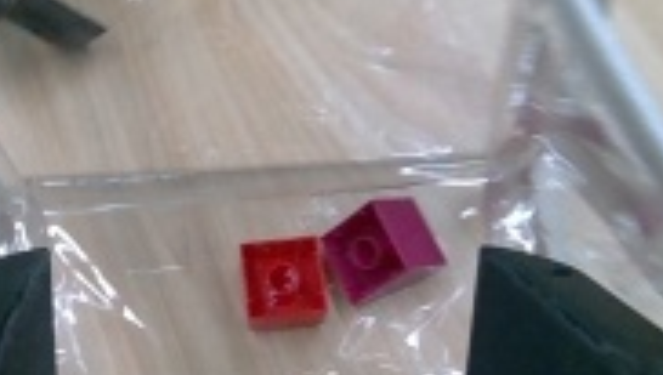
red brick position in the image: (282, 282)
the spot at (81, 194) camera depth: 33.8 centimeters
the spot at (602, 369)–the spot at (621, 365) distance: 0.2 centimeters
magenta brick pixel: (380, 249)
